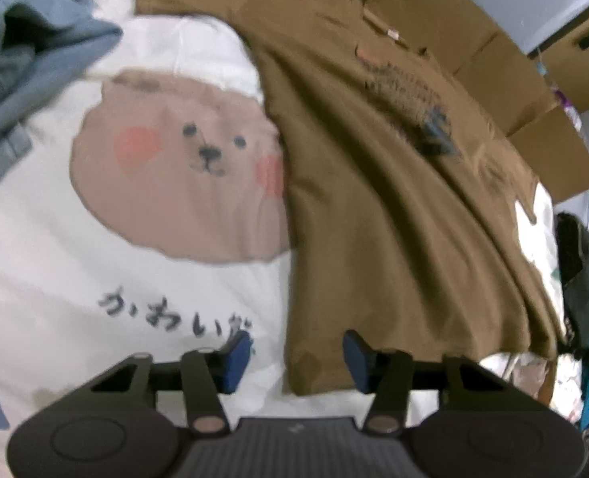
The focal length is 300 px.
Straight-line distance, the brown T-shirt at x=380, y=209 to the spot at x=213, y=40: 9 inches.
The straight-line distance between the spot at x=290, y=329 and the white printed bedsheet at x=59, y=265 is 6 inches.
Between the brown T-shirt at x=380, y=209 and the white printed bedsheet at x=59, y=265, the one closer to the camera is the white printed bedsheet.
